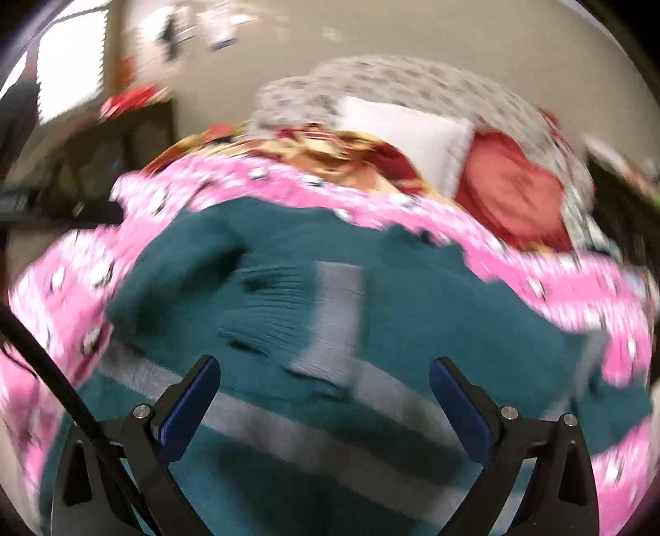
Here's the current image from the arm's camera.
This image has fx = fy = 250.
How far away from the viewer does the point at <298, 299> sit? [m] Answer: Close to 0.182 metres.
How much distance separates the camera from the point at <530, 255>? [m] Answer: Around 0.378 metres.
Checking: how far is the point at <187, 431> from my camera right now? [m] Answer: Roughly 0.071 metres from the viewpoint.
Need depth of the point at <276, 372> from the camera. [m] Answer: Depth: 0.171 metres.
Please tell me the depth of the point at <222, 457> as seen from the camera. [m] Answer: Around 0.131 metres.
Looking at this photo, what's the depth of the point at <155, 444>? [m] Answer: Roughly 0.053 metres from the viewpoint.
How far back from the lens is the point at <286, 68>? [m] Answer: 0.888 metres, roughly.
